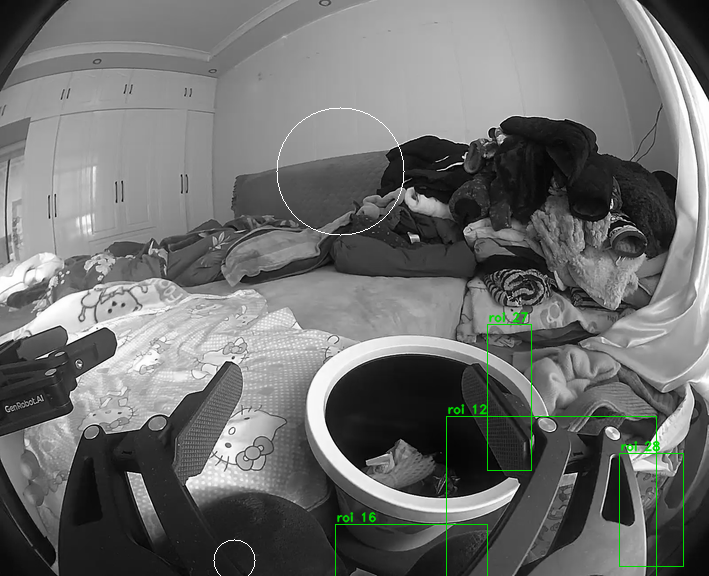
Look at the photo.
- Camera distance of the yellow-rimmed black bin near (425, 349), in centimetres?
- 37.2 cm
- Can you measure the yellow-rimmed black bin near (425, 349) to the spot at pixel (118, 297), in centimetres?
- 75.8 cm
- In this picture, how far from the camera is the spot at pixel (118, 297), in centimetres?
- 53.4 cm
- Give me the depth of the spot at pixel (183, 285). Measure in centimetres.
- 88.7 cm
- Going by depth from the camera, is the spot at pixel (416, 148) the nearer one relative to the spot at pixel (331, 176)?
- yes
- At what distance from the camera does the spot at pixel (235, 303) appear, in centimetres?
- 68.1 cm
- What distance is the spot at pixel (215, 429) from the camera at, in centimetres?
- 8.4 cm
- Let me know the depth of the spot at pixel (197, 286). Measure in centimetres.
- 91.1 cm
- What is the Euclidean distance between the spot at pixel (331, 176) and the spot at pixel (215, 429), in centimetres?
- 182.9 cm
